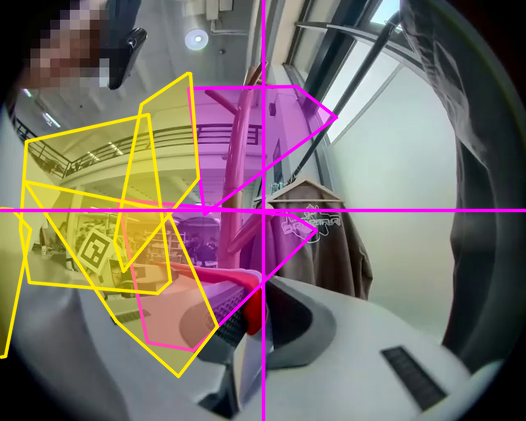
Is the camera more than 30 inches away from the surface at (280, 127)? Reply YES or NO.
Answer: YES.
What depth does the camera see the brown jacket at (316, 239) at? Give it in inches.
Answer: I'd estimate 18.9 inches.
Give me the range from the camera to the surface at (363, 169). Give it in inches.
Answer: Depth: 25.1 inches.
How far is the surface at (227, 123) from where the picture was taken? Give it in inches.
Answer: I'd say 101.2 inches.
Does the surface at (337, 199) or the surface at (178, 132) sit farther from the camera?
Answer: The more distant is the surface at (178, 132).
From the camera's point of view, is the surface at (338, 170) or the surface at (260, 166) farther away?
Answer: My answer is the surface at (260, 166).
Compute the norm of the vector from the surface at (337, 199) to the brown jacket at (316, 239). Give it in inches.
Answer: Roughly 10.0 inches.
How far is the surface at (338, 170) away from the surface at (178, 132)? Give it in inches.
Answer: It comes to 131.4 inches.
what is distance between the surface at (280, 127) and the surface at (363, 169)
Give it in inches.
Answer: I get 35.7 inches.
